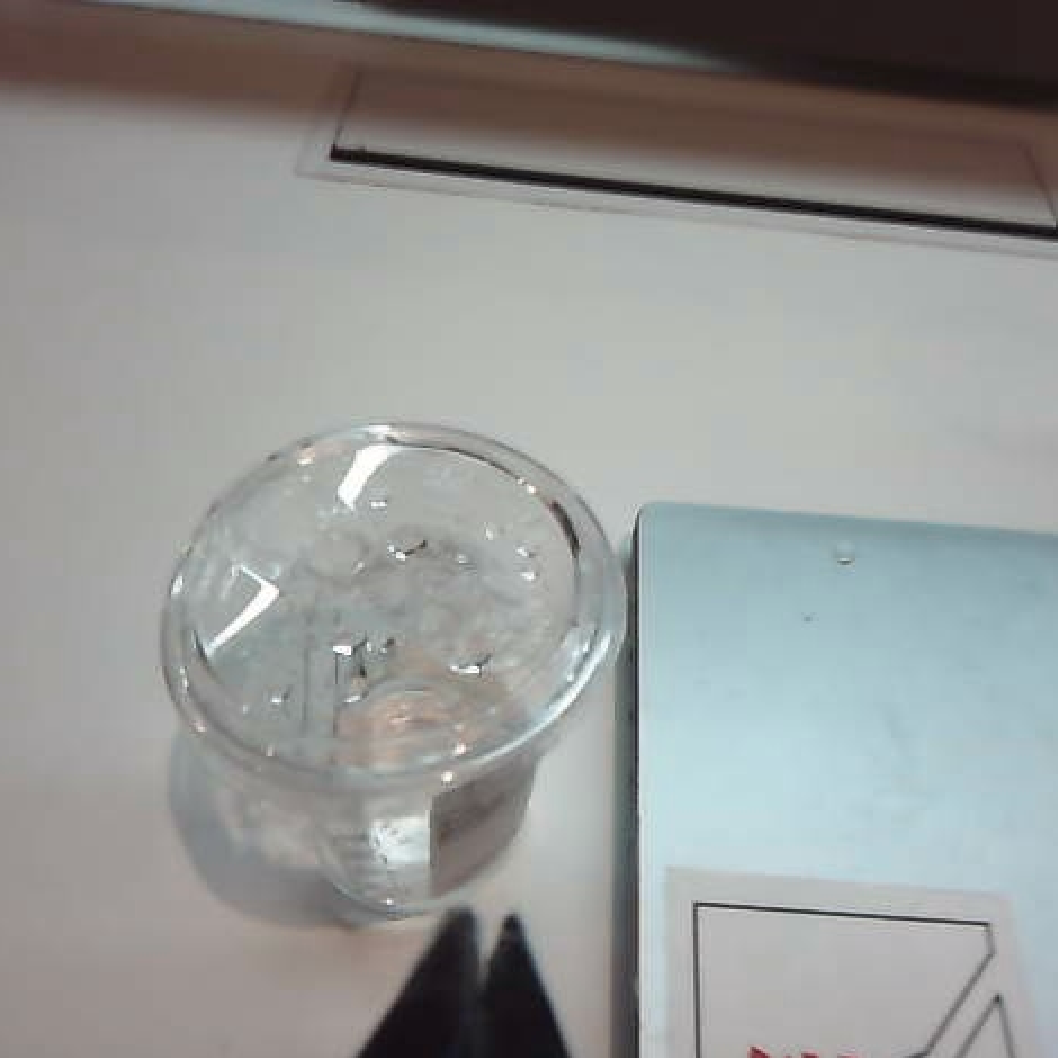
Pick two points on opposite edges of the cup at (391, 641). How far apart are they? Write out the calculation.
Actual size ≈ 9.2 cm
Endpoints: (244, 798), (549, 473)
Apparent size = sqrt((549 - 244)^2 + (798 - 473)^2) = 446 px
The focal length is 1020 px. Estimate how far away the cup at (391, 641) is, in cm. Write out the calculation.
Depth = focal length * actual size / apparent size = 1020 * 9.2 / 446 = 21.0 cm
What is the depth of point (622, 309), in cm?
45.2
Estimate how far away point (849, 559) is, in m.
0.342
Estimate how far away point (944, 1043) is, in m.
0.247
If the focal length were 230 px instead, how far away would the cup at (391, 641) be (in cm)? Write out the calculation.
Depth = focal length * actual size / apparent size = 230 * 9.2 / 446 = 4.7 cm
